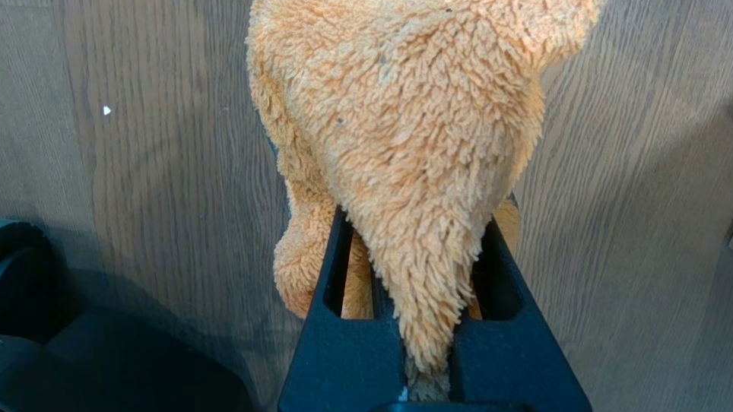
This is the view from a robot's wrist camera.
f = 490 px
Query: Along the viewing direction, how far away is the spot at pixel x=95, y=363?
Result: 0.392m.
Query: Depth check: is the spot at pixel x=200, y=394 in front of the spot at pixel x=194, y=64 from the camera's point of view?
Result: No.
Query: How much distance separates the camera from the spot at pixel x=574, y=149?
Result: 0.434m.
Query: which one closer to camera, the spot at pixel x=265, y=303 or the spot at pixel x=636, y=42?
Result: The spot at pixel x=636, y=42.
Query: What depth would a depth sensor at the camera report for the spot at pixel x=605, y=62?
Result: 0.399m.
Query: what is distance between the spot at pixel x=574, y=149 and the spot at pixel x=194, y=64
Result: 0.338m.
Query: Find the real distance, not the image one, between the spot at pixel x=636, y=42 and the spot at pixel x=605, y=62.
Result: 0.028m.
